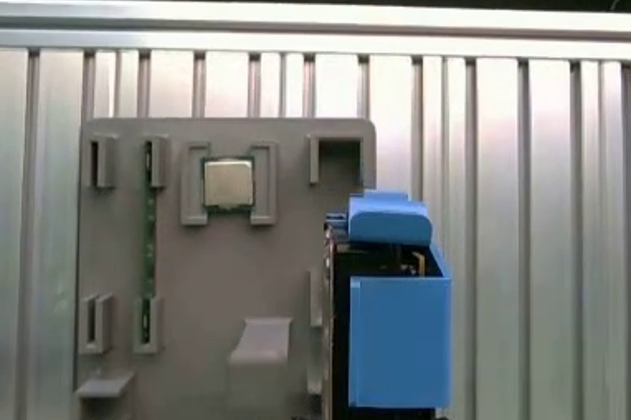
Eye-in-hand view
Operator: If a reach ended at the small square chip at pixel [232, 186] instead of the disk, which way must the arm go to fix it, right or left? Format: JSON
Robot: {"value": "right"}
Operator: Viewing this photo upside down, on which side of the disk does the small square chip at pixel [232, 186] appear: left or right? Format: JSON
Robot: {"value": "right"}
Operator: A rangefinder aimed at the small square chip at pixel [232, 186] accidentally measured the disk instead. Is the resulting reading for the small square chip at pixel [232, 186] too high or too low? Format: JSON
Robot: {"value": "too low"}
Operator: Would the disk need a longer hook than the small square chip at pixel [232, 186] to pull it in to the camera? Format: JSON
Robot: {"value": "no"}
